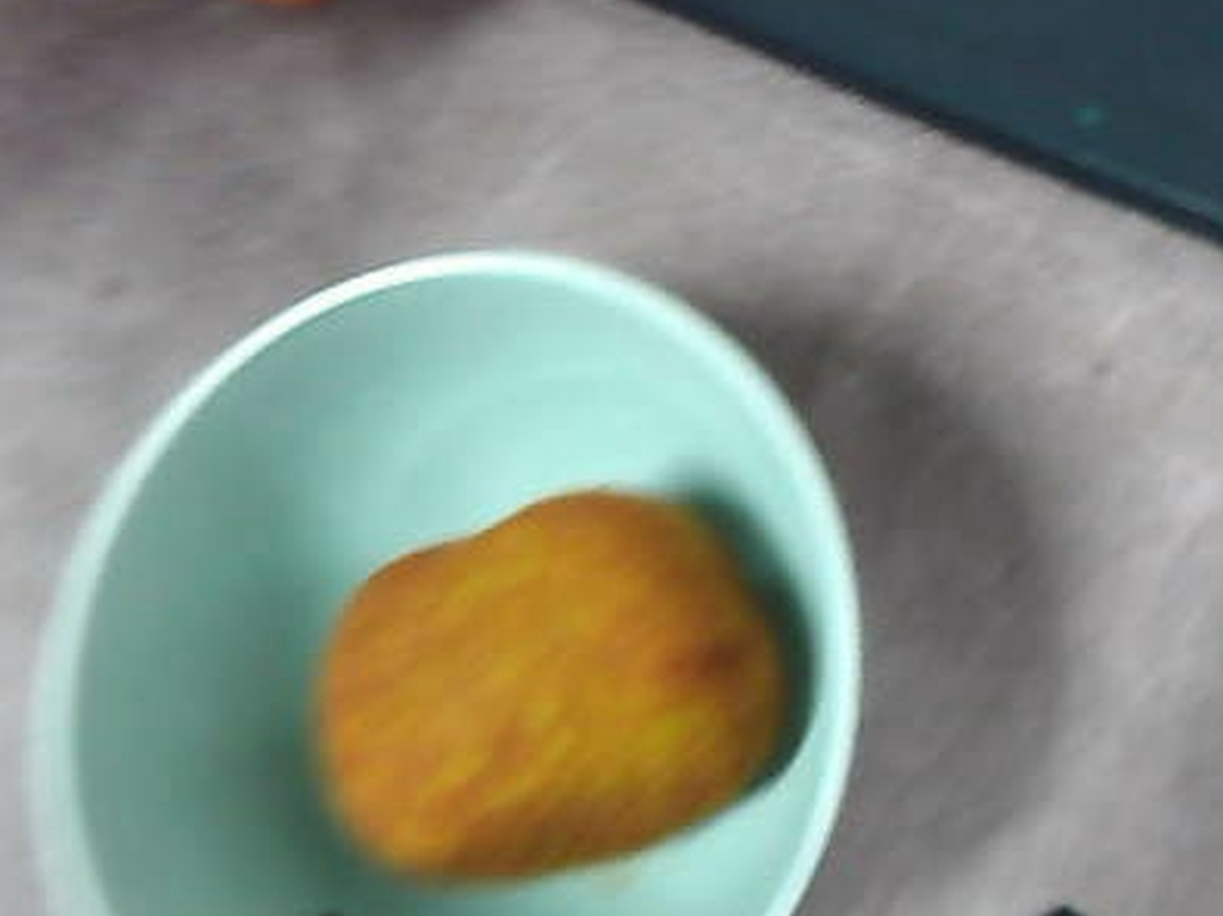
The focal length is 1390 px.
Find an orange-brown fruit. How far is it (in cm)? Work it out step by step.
Location: (552, 688)
Opposite edges: (322, 785), (763, 604)
Size in pixels = sqrt((763 - 322)^2 + (785 - 604)^2) = 477 px
Actual size ≈ 7.2 cm
Distance = focal length * actual size / size in pixels = 1390 * 7.2 / 477 = 21.0 cm
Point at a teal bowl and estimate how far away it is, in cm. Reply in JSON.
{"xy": [168, 598], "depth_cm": 21.7}
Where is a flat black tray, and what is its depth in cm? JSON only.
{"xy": [1162, 72], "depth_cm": 22.5}
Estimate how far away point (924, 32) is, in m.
0.239
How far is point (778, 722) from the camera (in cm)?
20.9
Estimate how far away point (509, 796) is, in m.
0.197
